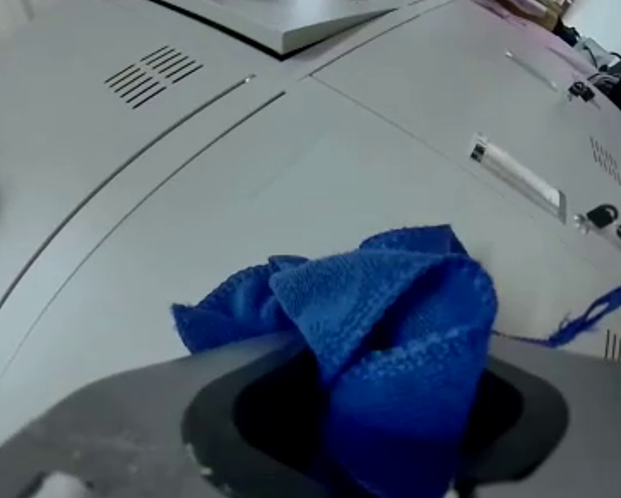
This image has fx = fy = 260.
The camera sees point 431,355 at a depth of 64 mm.
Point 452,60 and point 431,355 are 317 mm apart.
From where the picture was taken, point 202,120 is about 153 mm away.
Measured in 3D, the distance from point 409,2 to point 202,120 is 400 mm.
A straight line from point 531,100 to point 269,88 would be 318 mm long.
